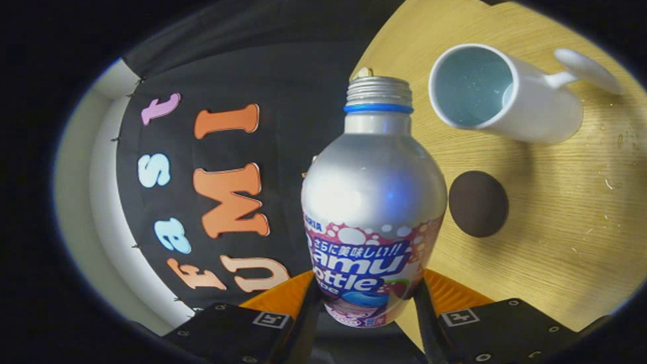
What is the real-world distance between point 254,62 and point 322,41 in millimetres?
283

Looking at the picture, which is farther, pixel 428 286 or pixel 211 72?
pixel 211 72

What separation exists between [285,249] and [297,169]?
40.3cm

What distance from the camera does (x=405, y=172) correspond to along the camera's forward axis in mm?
76

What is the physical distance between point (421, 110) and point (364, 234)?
0.996ft

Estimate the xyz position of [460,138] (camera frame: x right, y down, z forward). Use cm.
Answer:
(17.2, -6.8, 23.2)

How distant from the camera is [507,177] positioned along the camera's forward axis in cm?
16.8

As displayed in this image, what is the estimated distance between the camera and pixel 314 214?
3.43 inches

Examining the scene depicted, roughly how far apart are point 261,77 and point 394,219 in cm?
85.5

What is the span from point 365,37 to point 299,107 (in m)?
0.451

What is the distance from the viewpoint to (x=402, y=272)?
8.6cm

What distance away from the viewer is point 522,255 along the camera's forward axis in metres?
0.142

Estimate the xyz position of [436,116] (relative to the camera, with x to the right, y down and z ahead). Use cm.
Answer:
(16.0, -11.4, 27.1)

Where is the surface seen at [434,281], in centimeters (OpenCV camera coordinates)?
(6.4, 6.8, 10.2)

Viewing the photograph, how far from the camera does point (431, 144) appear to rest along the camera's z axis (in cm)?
29.5

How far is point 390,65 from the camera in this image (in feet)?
1.168

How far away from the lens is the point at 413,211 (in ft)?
0.243

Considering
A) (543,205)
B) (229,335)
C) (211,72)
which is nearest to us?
(229,335)

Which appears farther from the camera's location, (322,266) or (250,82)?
(250,82)

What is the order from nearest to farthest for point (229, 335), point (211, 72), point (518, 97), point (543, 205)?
point (229, 335), point (518, 97), point (543, 205), point (211, 72)

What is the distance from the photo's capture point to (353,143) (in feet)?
0.280

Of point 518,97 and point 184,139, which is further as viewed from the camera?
point 184,139

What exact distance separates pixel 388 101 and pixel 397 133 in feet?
0.052
